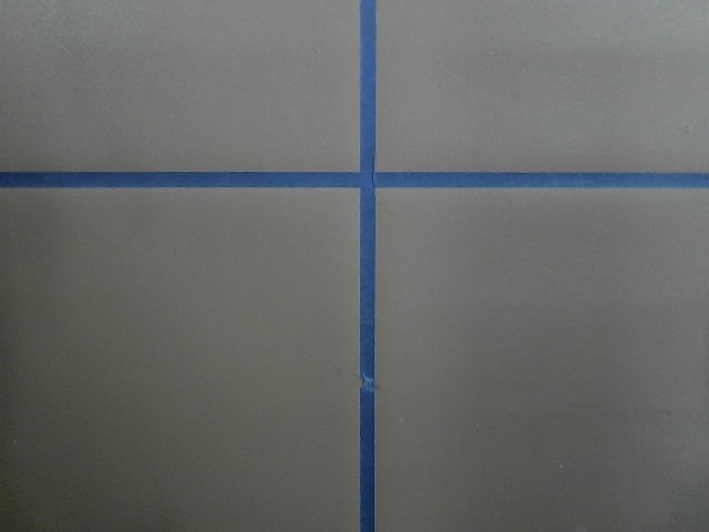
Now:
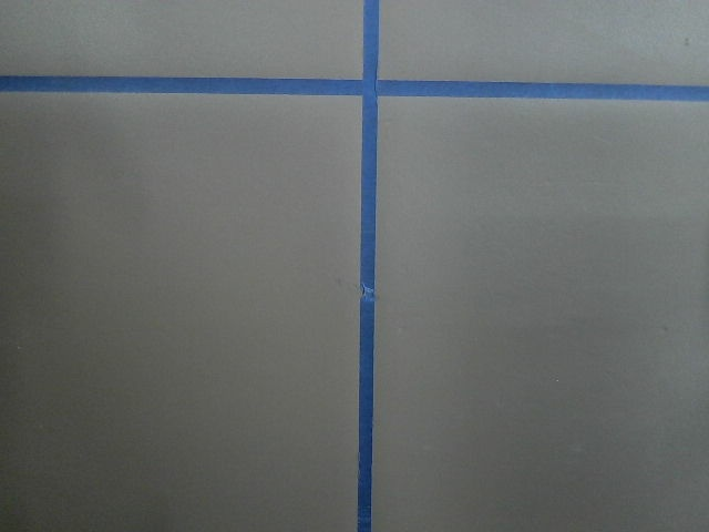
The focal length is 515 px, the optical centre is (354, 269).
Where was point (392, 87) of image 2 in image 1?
[390, 178]
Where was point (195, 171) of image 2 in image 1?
[191, 264]
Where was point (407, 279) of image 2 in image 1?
[407, 369]
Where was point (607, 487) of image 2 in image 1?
out of view
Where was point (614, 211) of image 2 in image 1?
[615, 298]
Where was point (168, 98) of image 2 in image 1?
[164, 192]
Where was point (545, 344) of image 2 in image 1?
[547, 430]
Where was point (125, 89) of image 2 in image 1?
[120, 184]
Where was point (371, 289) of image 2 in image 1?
[371, 379]
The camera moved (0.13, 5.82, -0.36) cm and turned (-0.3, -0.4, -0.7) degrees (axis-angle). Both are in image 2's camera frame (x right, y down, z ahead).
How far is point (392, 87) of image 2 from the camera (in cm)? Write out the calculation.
In image 1: (390, 178)
Lens distortion: small
Corrected for the turn = (390, 178) rotated by (0.3, 0.4, 0.7) degrees = (395, 176)
Disparity in y = 176 - 87 = 89 px
Pixels from centre = 176 - 269 = -93 px
Depth = (focal length × move down - pixels from centre × move ahead) / disparity = (515 × 5.82 - (-93) × (-0.36)) / 89 = (2997.3 - 33.48) / 89 = 2963.82 / 89 = 33.3 cm
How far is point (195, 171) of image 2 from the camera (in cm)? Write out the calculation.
In image 1: (191, 264)
Lens distortion: small
Corrected for the turn = (191, 264) rotated by (0.3, 0.4, 0.7) degrees = (195, 259)
Disparity in y = 259 - 171 = 88 px
Pixels from centre = 259 - 269 = -10 px
Depth = (focal length × move down - pixels from centre × move ahead) / disparity = (515 × 5.82 - (-10) × (-0.36)) / 88 = (2997.3 - 3.6) / 88 = 2993.7 / 88 = 34.0 cm
